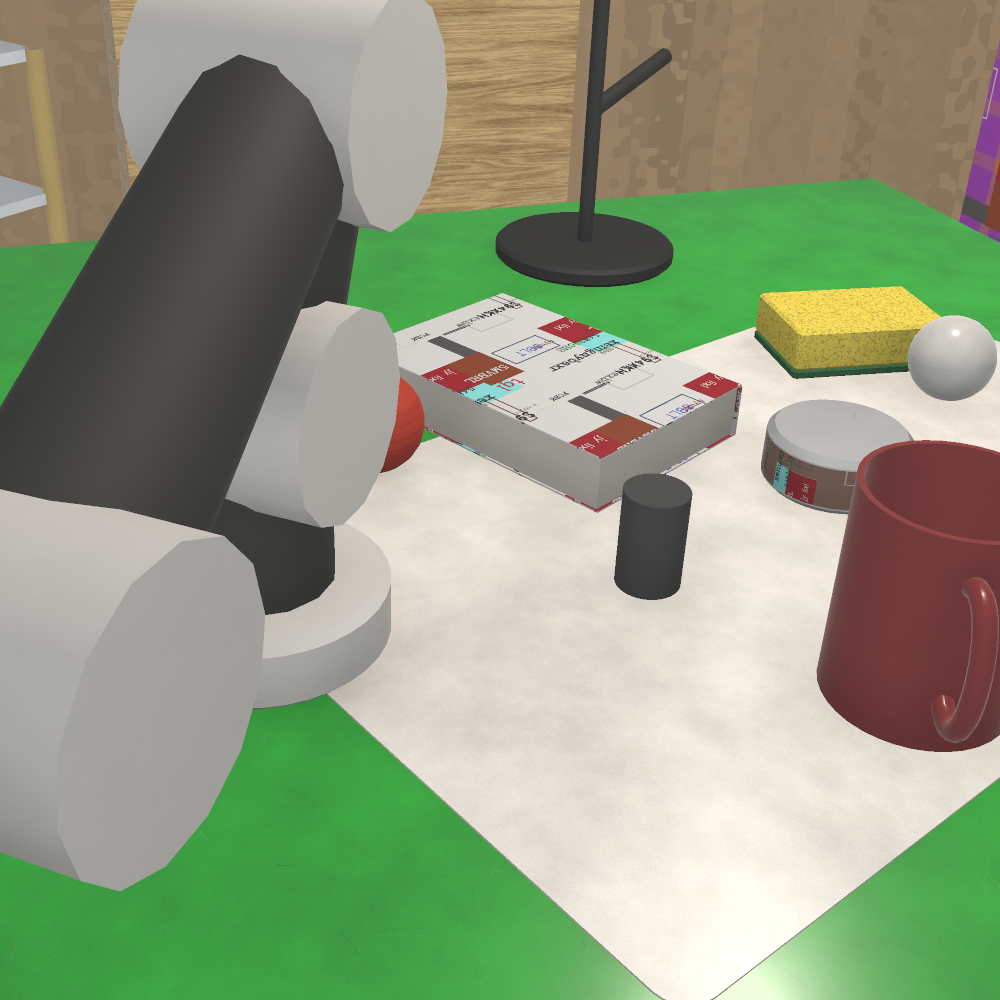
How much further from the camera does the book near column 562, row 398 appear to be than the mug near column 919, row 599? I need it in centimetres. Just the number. 24.2
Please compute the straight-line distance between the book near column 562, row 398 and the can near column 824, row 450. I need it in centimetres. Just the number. 15.6
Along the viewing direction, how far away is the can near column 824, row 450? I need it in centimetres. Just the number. 73.7
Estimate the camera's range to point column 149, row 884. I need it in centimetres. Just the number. 49.3
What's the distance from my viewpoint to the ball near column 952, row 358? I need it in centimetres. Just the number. 84.4
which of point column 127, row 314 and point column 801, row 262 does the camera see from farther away point column 801, row 262
